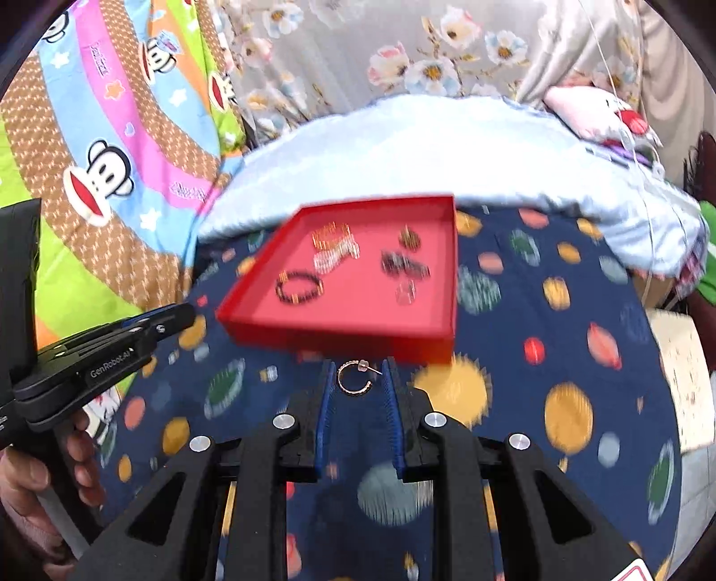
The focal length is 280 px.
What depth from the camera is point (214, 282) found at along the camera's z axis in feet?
1.392

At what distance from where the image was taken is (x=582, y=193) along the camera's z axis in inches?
12.62

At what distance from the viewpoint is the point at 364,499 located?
167mm

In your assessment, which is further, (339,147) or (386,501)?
(339,147)

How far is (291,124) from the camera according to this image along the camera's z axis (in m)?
1.046

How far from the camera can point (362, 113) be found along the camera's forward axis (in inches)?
36.33

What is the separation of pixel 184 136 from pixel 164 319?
30.85 inches

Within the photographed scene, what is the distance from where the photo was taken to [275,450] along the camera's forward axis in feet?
0.213

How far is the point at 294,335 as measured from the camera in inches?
9.74

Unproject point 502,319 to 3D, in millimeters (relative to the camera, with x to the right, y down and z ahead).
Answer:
(140, 18, 245)

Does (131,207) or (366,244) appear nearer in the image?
(366,244)

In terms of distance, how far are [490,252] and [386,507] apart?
0.299 m

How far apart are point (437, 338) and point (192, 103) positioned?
97.1cm

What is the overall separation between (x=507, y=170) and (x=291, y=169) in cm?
49.1

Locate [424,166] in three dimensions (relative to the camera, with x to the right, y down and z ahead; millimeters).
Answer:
(121, -252, 468)

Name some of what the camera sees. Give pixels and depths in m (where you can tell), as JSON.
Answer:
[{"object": "pink plush toy", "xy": [595, 112]}, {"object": "navy planet-print blanket", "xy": [560, 358], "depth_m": 0.200}, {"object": "matching gold hoop earring", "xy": [351, 392]}]

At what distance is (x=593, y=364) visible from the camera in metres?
0.183

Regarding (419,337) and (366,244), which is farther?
(366,244)
